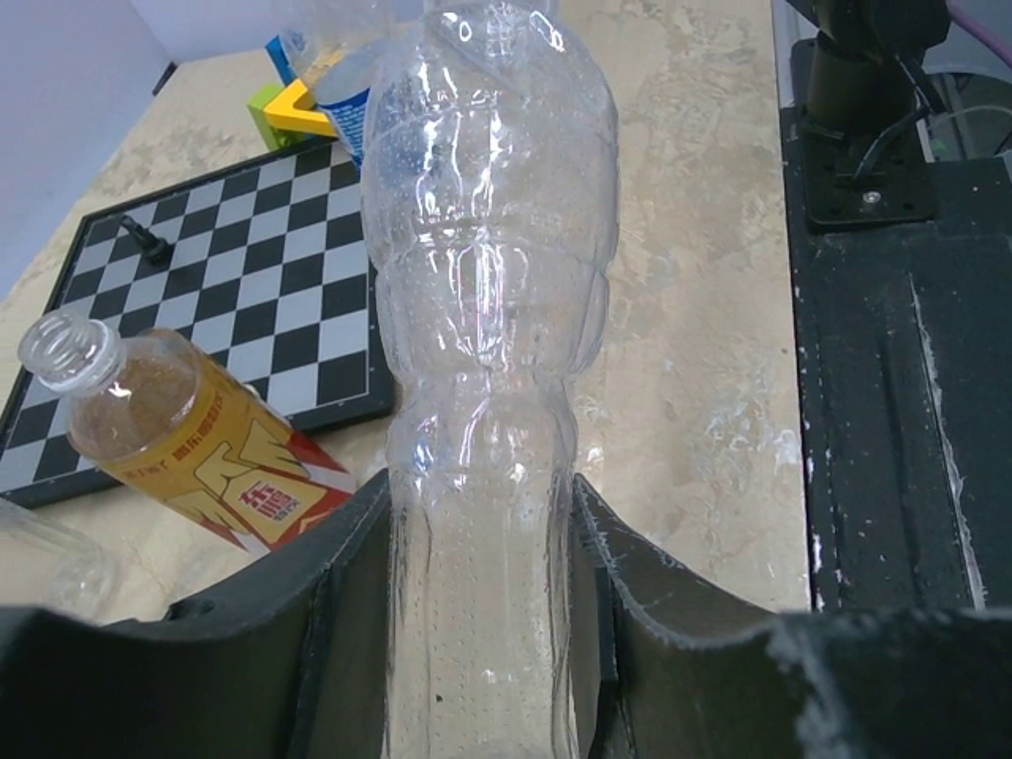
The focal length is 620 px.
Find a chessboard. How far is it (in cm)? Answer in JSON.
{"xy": [264, 280], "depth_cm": 46.7}
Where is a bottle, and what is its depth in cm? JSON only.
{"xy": [163, 419], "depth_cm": 24.4}
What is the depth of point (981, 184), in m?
0.368
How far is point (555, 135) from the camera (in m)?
0.116
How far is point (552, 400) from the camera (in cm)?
11.1
